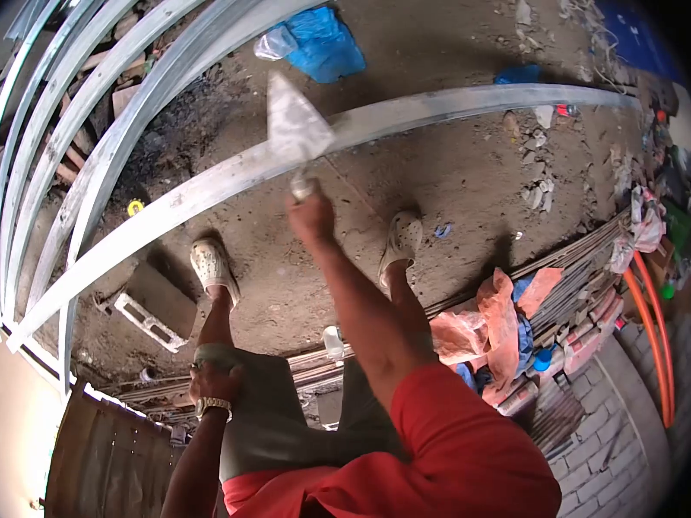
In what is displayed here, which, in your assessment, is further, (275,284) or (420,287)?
(420,287)

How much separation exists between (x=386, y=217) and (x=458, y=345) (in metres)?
0.612

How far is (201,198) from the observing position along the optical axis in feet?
1.580

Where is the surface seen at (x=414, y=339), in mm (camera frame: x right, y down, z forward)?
(185, 210, 661)

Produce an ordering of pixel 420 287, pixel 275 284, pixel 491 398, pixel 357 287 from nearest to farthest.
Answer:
pixel 357 287 < pixel 275 284 < pixel 420 287 < pixel 491 398

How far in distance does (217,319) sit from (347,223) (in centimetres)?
49.9

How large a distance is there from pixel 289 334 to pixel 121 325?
2.657 feet

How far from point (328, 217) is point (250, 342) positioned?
2.556 ft

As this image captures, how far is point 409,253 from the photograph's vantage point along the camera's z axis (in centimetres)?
84.5

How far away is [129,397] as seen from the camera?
1154mm

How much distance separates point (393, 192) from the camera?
80.1 centimetres

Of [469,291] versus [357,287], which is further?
[469,291]

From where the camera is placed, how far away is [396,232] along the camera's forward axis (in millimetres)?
812

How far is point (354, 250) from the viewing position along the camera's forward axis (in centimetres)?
88.1

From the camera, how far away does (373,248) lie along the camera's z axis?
0.898m

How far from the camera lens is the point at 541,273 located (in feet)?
3.598

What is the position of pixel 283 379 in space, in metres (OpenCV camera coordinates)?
(-0.146, 0.292, 0.586)

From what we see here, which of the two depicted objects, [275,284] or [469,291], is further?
[469,291]

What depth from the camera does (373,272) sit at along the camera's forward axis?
3.072ft

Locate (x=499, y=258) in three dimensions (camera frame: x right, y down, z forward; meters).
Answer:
(0.704, -0.012, 1.065)

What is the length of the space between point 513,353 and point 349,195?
1356mm

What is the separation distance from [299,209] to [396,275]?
0.467 meters

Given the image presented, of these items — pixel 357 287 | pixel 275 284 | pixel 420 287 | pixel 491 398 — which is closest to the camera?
pixel 357 287
